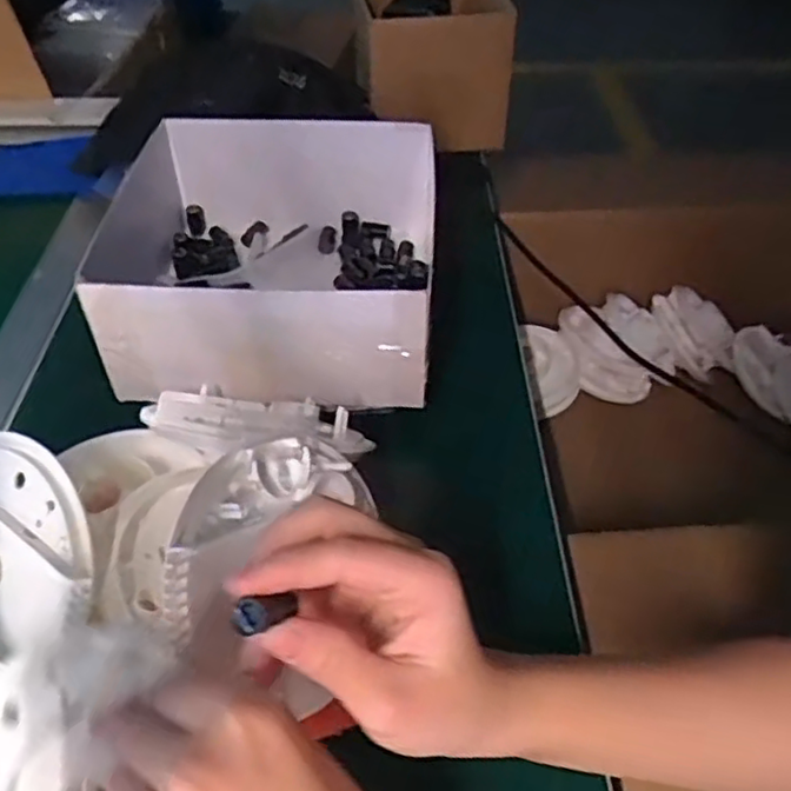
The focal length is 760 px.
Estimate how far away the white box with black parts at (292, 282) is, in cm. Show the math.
Edges: (77, 275), (431, 275)
Real size: about 23.8 cm
Apparent size = 431 - 77 = 354 px
Distance from the camera = focal length * real size / apparent size = 760 * 23.8 / 354 = 51.1 cm
